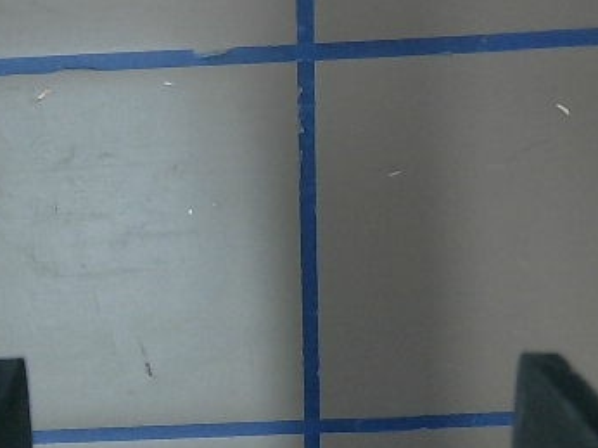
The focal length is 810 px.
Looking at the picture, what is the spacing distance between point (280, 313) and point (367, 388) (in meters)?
0.07

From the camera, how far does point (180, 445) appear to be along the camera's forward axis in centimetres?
52.5

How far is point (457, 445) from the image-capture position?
0.54 m

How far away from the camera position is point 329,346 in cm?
51.4

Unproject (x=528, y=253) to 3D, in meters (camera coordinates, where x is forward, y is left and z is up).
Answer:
(0.506, -0.137, -0.017)

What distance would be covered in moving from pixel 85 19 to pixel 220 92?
8.7cm

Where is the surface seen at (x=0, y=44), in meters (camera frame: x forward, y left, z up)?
(0.440, 0.169, 0.102)

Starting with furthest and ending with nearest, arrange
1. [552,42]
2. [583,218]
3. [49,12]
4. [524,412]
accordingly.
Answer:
[583,218] → [552,42] → [49,12] → [524,412]

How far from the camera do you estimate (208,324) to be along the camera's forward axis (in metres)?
0.50

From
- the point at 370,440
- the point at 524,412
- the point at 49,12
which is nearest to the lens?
the point at 524,412

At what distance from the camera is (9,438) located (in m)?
0.13

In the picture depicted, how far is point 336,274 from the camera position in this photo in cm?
50.0

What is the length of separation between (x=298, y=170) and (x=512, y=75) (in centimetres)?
13.3

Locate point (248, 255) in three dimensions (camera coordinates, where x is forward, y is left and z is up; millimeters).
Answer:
(491, 31, -19)

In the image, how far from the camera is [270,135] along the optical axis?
470mm

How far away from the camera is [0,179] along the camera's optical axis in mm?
463

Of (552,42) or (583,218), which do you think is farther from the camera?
(583,218)

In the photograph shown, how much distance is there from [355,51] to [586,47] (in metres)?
0.13

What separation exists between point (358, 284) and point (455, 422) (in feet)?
0.38

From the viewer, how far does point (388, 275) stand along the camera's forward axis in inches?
19.80

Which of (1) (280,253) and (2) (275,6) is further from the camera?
(1) (280,253)

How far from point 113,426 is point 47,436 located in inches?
1.71

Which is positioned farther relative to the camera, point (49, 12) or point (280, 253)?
point (280, 253)
